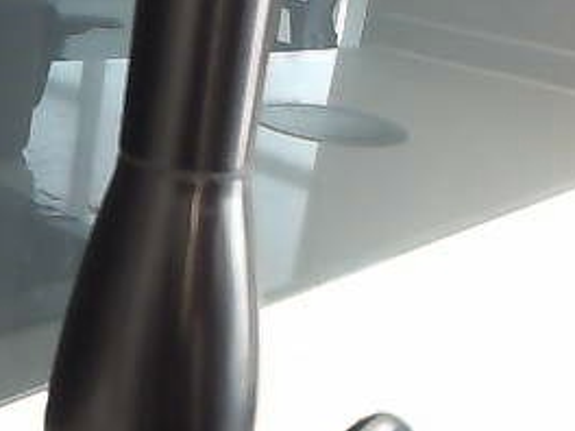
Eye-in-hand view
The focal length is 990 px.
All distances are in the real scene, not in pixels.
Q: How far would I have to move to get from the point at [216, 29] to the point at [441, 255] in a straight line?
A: 32.4 cm.
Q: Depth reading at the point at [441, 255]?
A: 46.4 cm.
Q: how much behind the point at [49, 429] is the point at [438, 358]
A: 29.7 cm.
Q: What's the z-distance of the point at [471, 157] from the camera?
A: 48.8 cm.
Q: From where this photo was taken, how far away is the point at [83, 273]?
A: 17.1 cm.
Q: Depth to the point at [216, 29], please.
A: 15.5 cm.
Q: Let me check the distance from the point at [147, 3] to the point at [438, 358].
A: 34.7 cm.
